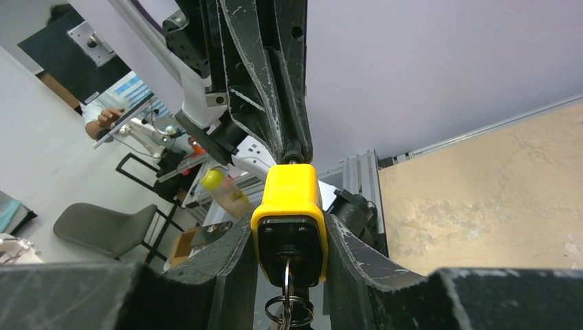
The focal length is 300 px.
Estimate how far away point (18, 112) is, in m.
2.13
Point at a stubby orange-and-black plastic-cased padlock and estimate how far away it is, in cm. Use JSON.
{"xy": [288, 226], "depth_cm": 10.8}
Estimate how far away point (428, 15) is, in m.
0.56
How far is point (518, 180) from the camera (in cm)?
52.0
